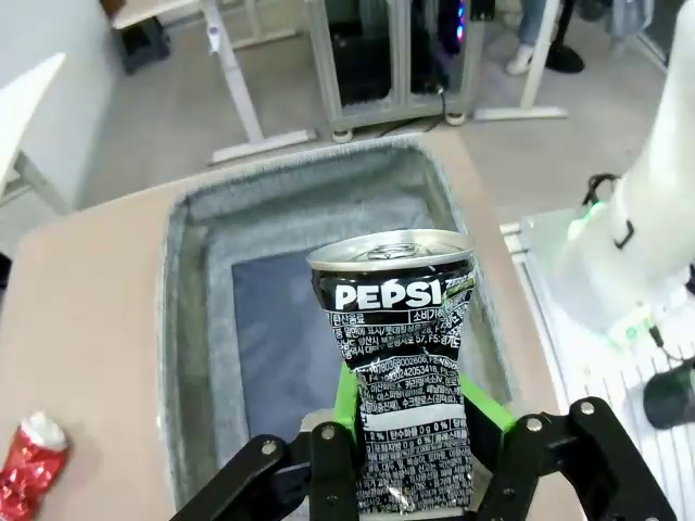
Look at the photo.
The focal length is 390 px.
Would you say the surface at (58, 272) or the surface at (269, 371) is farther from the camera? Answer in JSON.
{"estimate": "surface at (58, 272)"}

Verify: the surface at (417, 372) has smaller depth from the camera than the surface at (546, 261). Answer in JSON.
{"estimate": true}

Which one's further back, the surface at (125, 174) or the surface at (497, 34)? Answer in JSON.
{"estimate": "surface at (497, 34)"}

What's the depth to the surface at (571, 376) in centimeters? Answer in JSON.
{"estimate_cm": 42.9}

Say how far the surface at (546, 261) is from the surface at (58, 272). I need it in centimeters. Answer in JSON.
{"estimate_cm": 61.2}

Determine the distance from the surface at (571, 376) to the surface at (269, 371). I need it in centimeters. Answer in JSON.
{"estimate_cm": 36.3}

